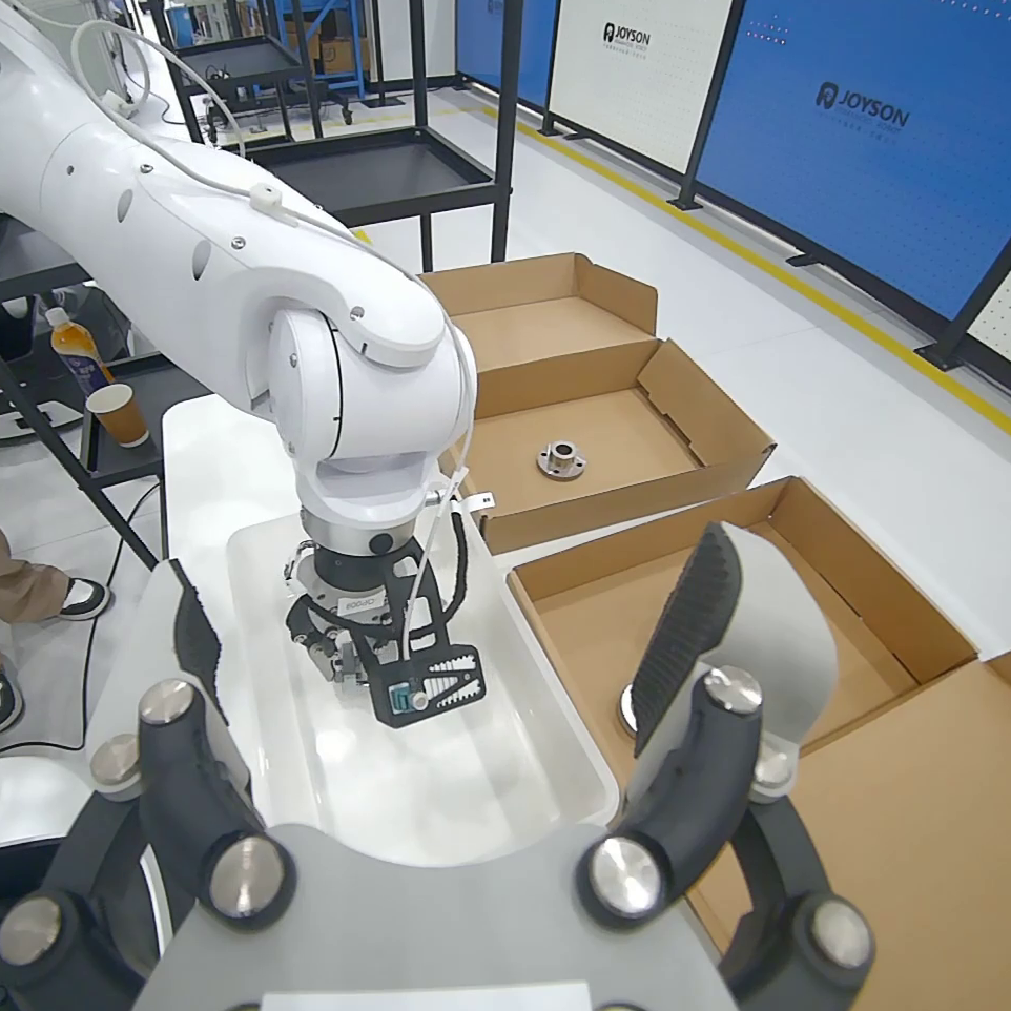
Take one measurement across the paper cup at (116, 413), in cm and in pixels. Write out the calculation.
Physical size ≈ 11.1 cm
Opposite edges: (103, 387), (133, 446)
Apparent size = √((133 − 103)² + (446 − 387)²) = 66 px
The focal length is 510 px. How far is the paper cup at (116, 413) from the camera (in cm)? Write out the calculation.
Distance from the camera = focal length × physical size / apparent size = 510 × 11.1 / 66 = 85.8 cm
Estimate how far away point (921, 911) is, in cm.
25.5
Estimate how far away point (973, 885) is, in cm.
26.0
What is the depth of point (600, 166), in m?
2.831
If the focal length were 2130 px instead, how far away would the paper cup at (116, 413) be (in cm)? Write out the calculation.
Distance from the camera = focal length × physical size / apparent size = 2130 × 11.1 / 66 = 358.2 cm
